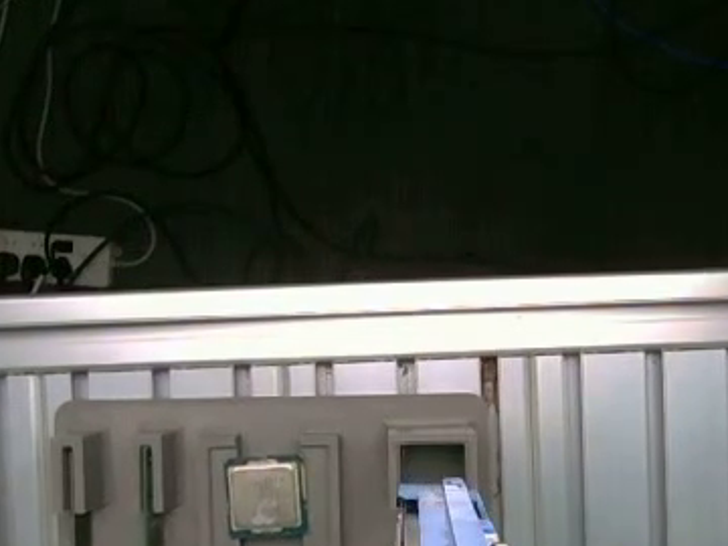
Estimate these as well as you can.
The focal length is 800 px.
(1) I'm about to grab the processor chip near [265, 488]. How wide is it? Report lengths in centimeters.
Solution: 3.4
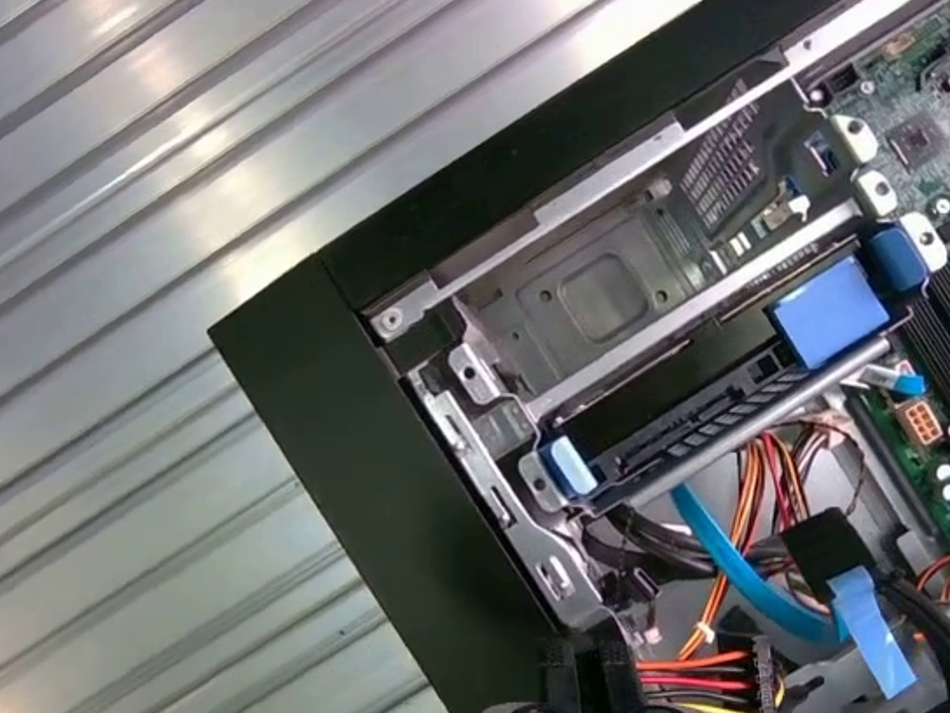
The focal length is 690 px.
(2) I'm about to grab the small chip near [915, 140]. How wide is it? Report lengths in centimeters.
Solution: 2.4
